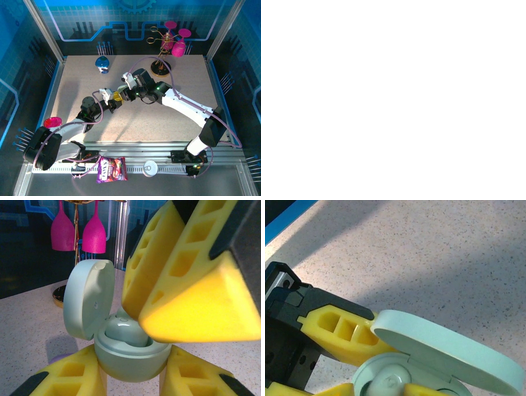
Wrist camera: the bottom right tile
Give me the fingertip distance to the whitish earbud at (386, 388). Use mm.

6 millimetres

